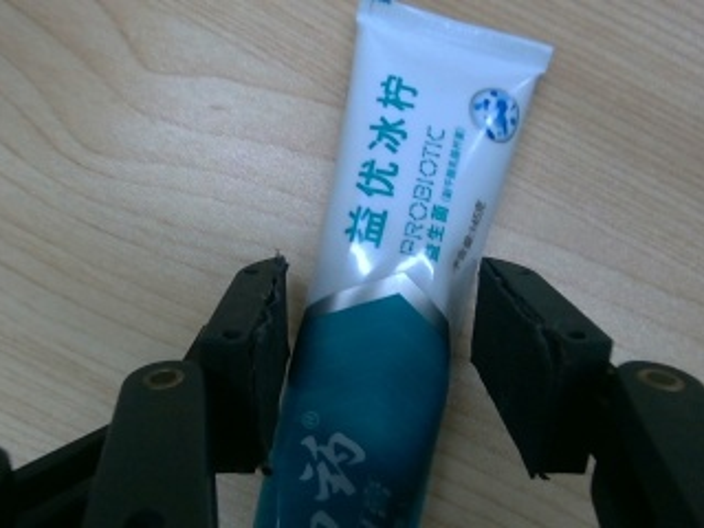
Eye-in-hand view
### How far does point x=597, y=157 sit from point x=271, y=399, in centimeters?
9.7

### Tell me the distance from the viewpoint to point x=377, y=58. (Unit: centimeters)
10.6

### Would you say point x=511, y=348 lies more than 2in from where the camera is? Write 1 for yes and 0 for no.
1

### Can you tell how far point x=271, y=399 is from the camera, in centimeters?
8.2

